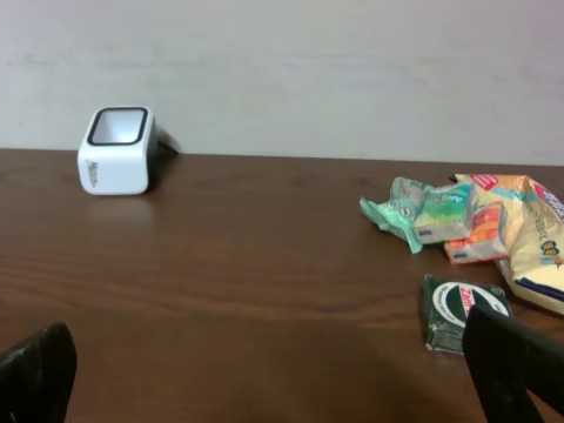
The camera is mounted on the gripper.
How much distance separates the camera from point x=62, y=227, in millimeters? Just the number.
430
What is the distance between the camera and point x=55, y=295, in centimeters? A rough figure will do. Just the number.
34
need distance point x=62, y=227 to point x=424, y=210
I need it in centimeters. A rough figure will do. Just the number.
41
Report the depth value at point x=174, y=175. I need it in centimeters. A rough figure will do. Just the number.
55
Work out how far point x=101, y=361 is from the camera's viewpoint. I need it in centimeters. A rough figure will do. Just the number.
28
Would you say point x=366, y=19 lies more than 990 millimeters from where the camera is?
No
